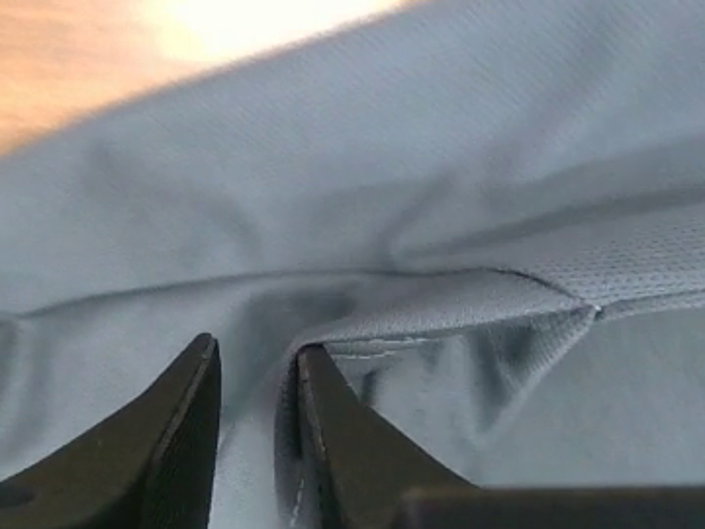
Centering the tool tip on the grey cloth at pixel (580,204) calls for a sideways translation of 7 cm right.
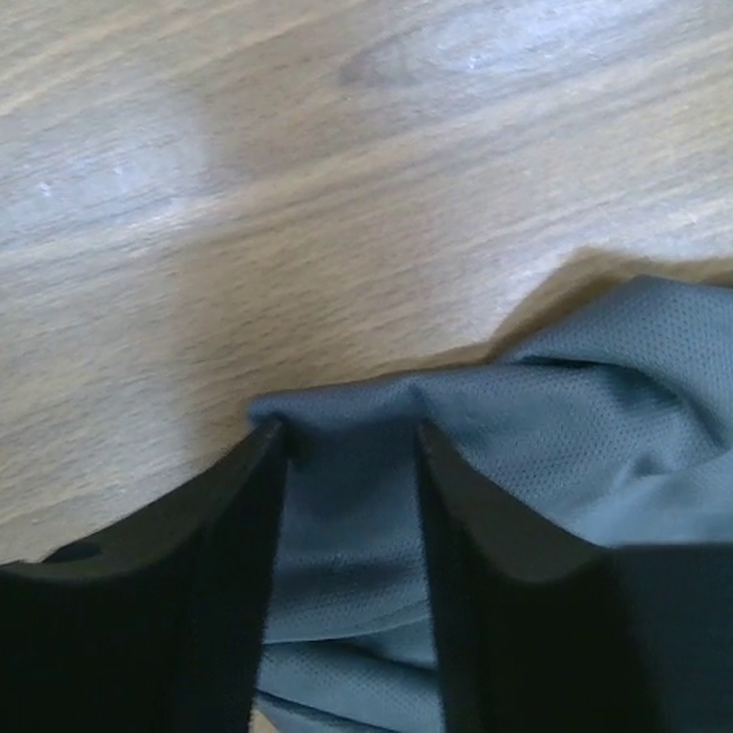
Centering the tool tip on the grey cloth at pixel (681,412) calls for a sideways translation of 8 cm right.
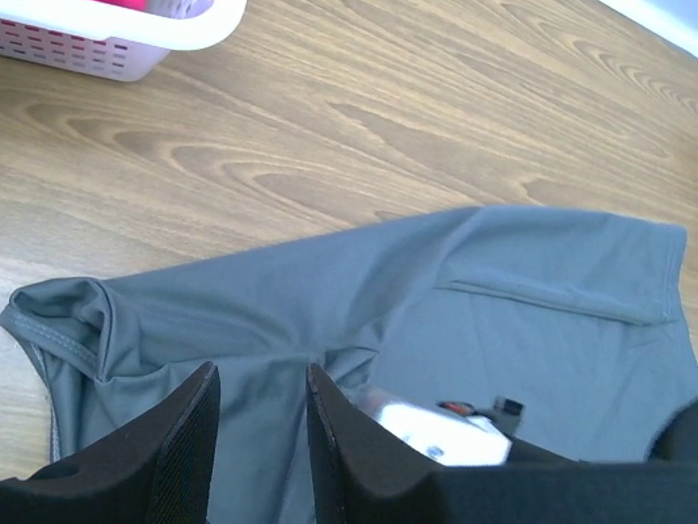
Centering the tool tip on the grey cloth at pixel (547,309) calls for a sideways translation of 23 cm right.
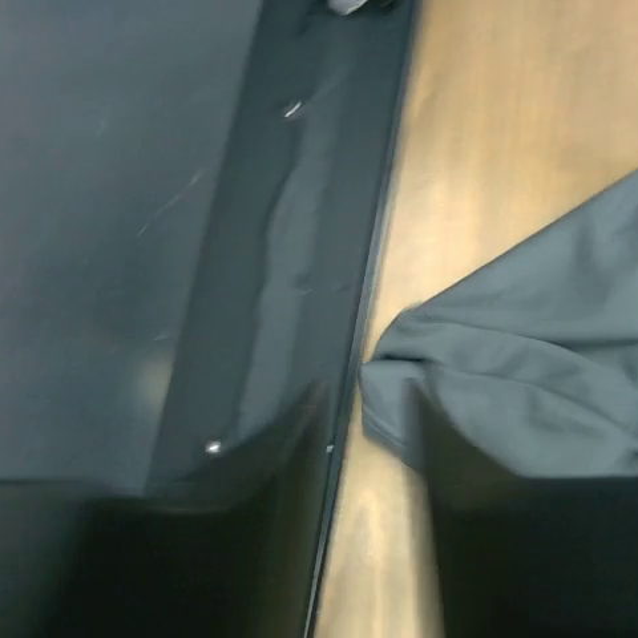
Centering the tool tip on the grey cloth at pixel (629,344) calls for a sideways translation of 14 cm right.
